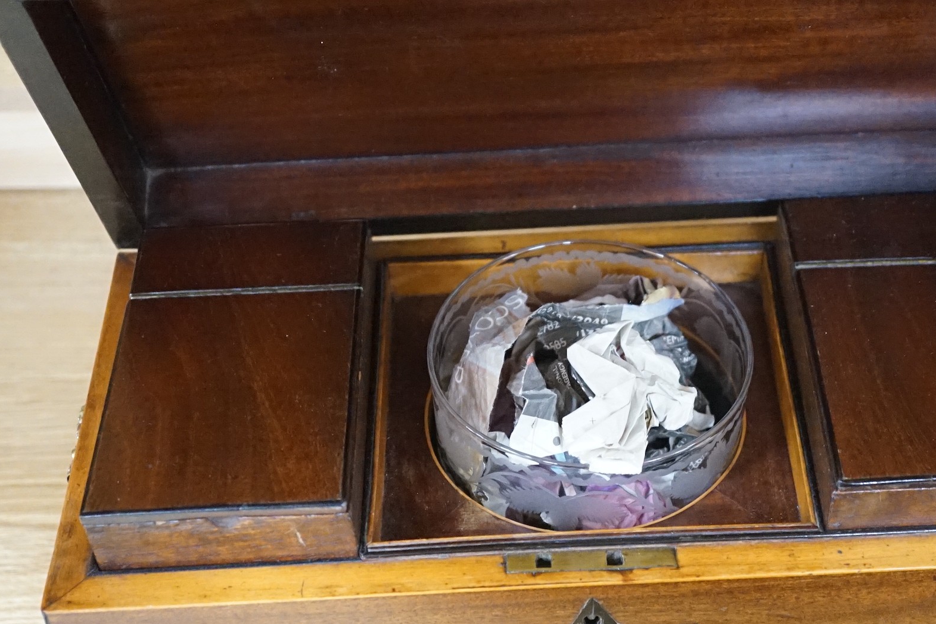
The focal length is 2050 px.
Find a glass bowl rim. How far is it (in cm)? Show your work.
Pixel: (582, 466)
Edge pixels: (427, 345), (751, 367)
Apparent size = sqrt((751 - 427)^2 + (367 - 345)^2) = 325 px
Real size: about 10.0 cm
Distance from the camera = focal length * real size / apparent size = 2050 * 10.0 / 325 = 63.1 cm
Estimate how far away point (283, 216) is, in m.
0.68
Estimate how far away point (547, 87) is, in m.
0.67
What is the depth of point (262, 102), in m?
0.67
